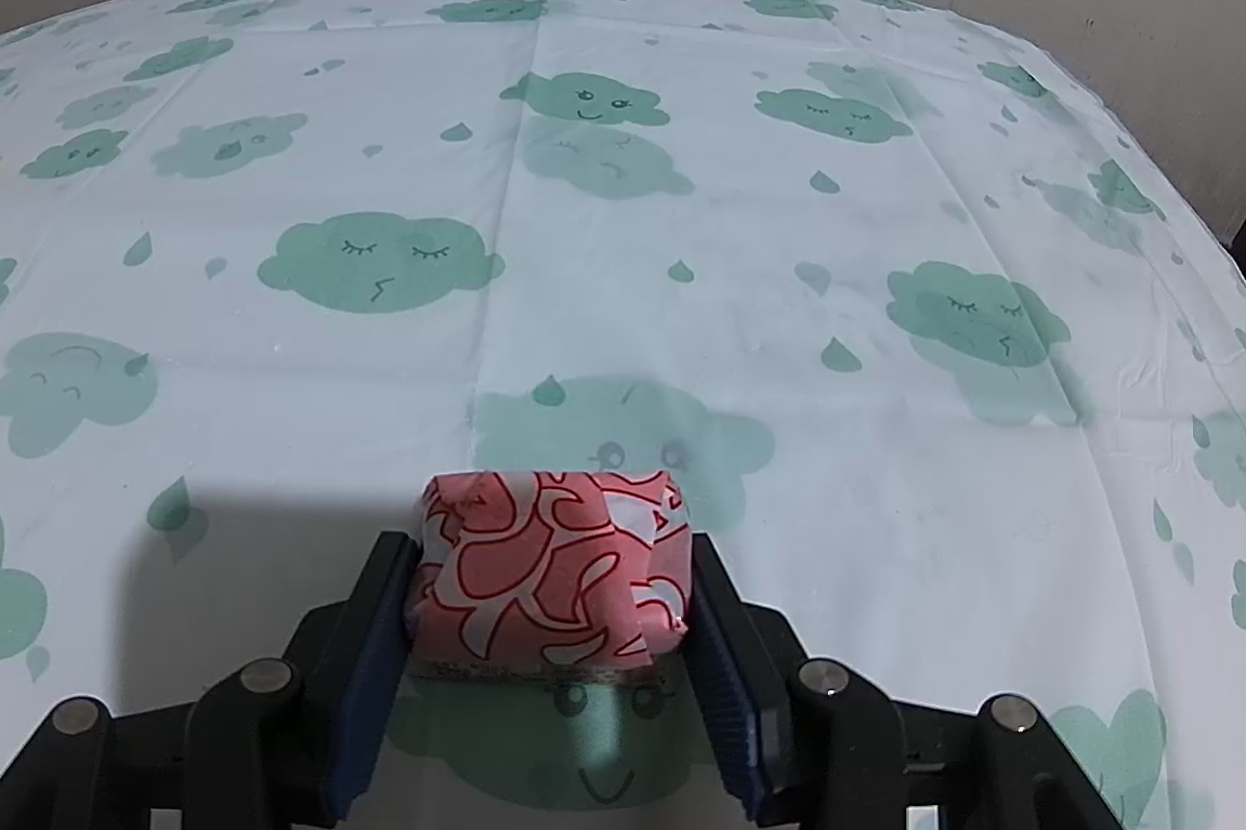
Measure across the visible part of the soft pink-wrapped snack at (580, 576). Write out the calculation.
Physical size ≈ 4.4 cm
Edges: (417, 576), (691, 576)
Size in the image = 691 − 417 = 274 px
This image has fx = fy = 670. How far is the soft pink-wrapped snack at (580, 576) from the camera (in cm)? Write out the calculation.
Distance = focal length × physical size / size in the image = 670 × 4.4 / 274 = 10.8 cm
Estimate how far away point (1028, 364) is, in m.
0.161
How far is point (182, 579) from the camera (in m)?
0.122
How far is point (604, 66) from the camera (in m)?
0.270
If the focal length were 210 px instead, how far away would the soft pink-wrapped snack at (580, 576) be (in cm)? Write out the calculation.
Distance = focal length × physical size / size in the image = 210 × 4.4 / 274 = 3.4 cm
